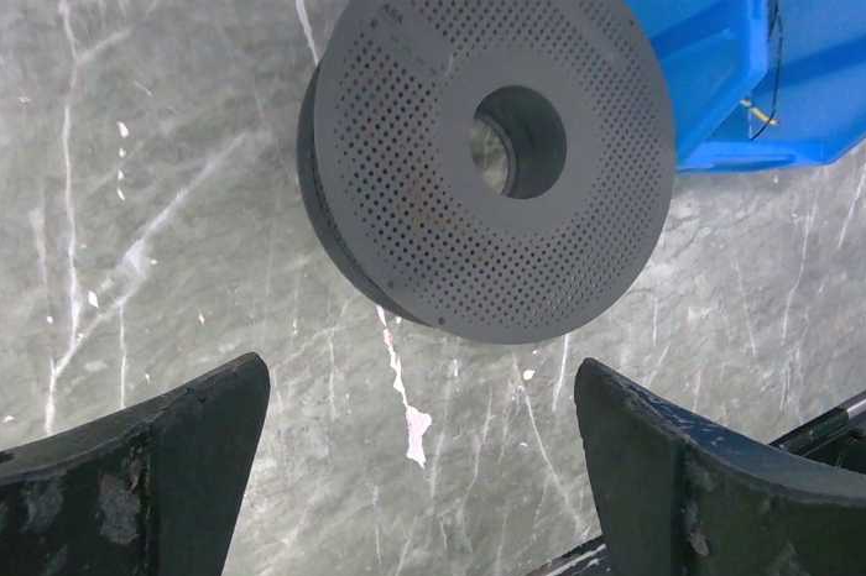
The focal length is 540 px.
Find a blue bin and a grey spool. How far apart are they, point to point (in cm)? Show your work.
Blue bin: pixel (707, 33), depth ≈ 27.6 cm
Grey spool: pixel (499, 266), depth ≈ 26.1 cm
Difference across the image ≈ 16.5 cm
Depth difference = 27.6 − 26.1 = 1.5 cm
Distance = √(difference across the image² + depth difference²) = √(16.5² + 1.5²) = 16.6 cm
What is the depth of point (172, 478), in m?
0.096
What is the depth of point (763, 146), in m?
0.338
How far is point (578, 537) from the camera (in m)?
0.375
